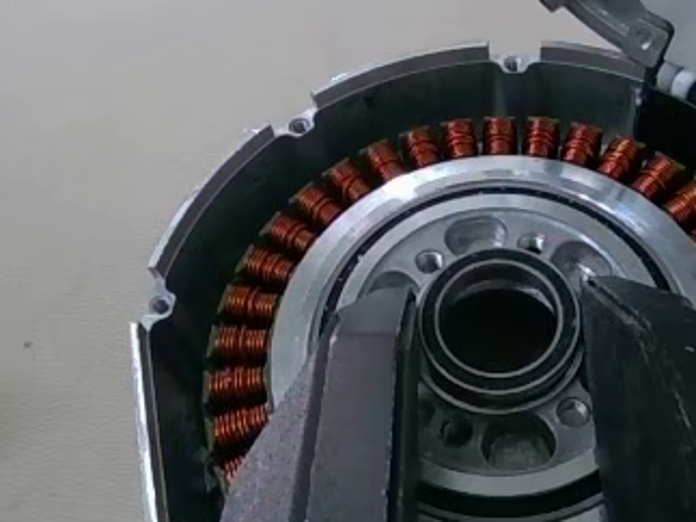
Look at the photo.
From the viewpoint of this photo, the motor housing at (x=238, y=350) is 10.7 centimeters away.
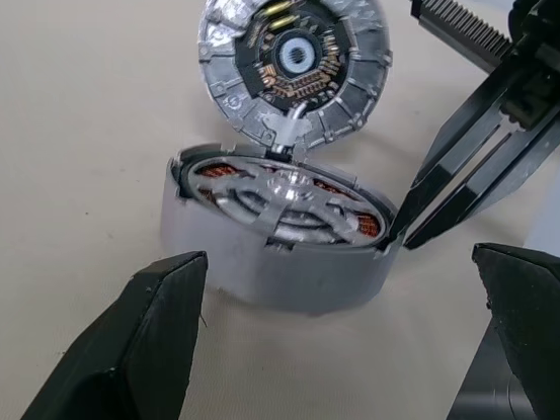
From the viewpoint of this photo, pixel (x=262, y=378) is 13.7 centimeters away.
